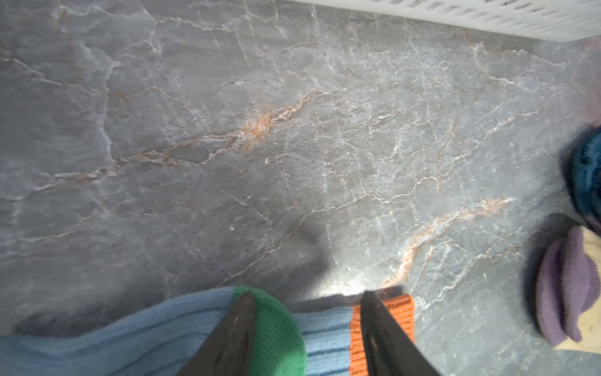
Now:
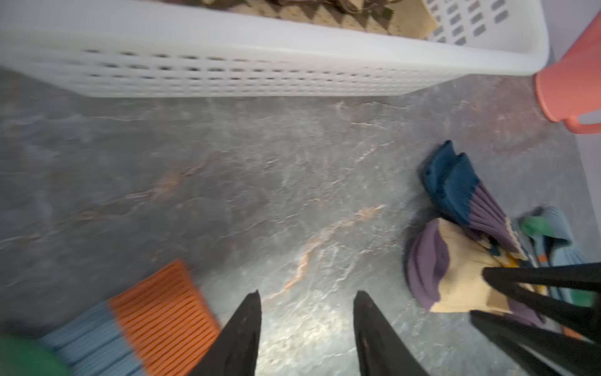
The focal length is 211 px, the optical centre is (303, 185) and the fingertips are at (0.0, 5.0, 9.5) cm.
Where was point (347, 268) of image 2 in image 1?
[458, 275]
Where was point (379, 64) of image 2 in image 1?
out of view
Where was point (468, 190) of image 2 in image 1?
out of view
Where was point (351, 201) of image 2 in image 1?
[474, 187]
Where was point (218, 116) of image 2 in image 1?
[322, 40]
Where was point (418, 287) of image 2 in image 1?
[552, 317]
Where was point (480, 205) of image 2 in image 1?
out of view
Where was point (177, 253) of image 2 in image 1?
[259, 225]
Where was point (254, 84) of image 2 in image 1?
out of view
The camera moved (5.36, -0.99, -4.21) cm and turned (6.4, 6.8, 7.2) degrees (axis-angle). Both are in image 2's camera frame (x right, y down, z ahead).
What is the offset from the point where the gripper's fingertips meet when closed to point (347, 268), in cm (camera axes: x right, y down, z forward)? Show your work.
Match in image 1: (458, 275)
Lens distortion: small
With the camera's turn undone = (458, 275) rotated by (-6.4, -6.8, -7.2) degrees = (439, 277)
Parallax in x = 439 - 347 = 92 px
Pixels from centre = 439 - 303 = 136 px
Depth = (focal length * move right - pixels from centre * move ahead) / parallax = (211 * 5.36 - 136 * (-4.21)) / 92 = (1130.96 - (-572.56)) / 92 = 1703.52 / 92 = 18.5 cm
Right of the camera ≈ 3.9 cm
Down from the camera ≈ 6.8 cm
Offset = (right, down, depth) - fingertips = (3.9, 6.8, 18.5) - (0.0, 5.0, 9.5) = (3.9, 1.8, 9.0) cm
Between the fingers? no
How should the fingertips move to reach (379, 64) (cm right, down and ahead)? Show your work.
Match in image 1: out of view, so can't triangulate
Estimated depth ≈ 9.1 cm
Right of the camera ≈ 3.3 cm
Down from the camera ≈ -4.9 cm
Offset = (right, down, depth) - fingertips = (3.3, -4.9, 9.1) - (0.0, 5.0, 9.5) = (3.3, -9.9, -0.4) cm
Between the fingers? no
